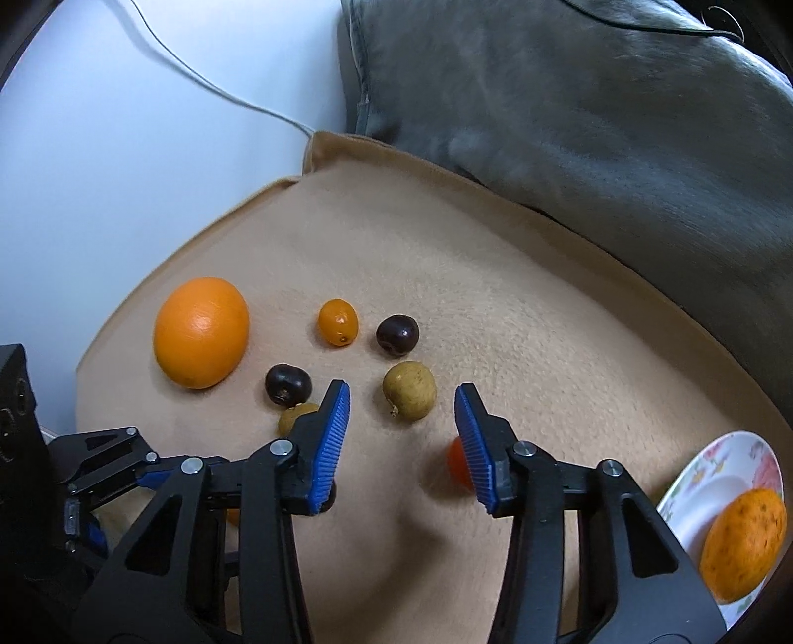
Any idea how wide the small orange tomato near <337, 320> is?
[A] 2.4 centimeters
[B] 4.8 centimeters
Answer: A
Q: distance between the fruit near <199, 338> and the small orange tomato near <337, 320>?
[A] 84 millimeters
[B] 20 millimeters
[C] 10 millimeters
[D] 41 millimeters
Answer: A
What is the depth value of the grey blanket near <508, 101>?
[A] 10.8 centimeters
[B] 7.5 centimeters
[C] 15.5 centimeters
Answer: C
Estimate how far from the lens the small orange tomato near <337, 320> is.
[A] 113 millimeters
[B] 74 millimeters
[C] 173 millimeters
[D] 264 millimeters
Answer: C
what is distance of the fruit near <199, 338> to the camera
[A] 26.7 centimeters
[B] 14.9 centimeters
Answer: B
